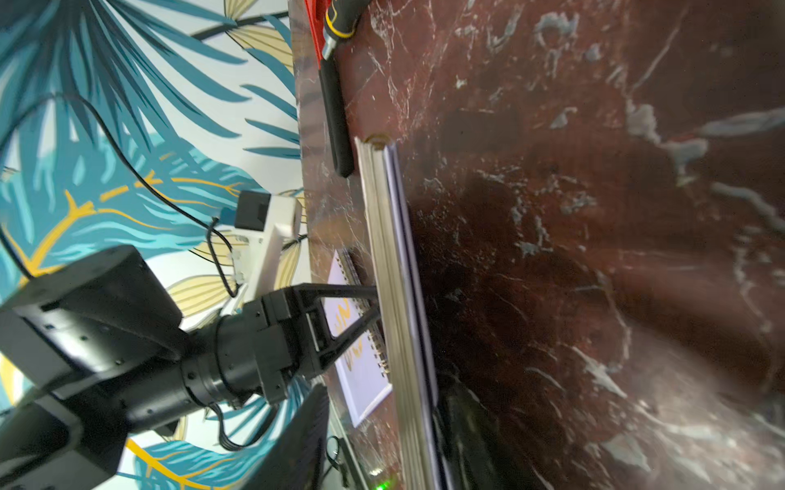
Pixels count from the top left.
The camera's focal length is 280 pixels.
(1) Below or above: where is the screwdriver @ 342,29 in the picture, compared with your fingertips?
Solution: above
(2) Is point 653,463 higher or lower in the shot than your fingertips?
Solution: lower
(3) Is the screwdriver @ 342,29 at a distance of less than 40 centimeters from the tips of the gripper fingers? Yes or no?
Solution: yes
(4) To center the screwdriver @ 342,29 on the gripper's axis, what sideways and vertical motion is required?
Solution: 3.8 centimeters left / 13.2 centimeters up
